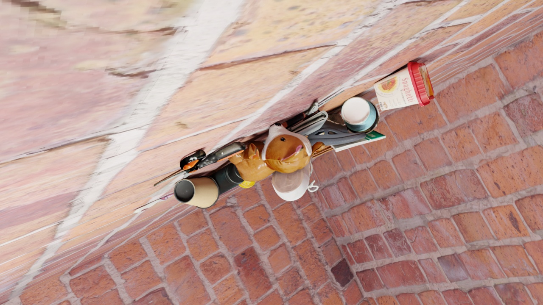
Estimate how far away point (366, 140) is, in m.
1.205
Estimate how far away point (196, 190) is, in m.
1.002
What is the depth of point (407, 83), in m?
0.965
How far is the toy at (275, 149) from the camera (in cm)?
88.1
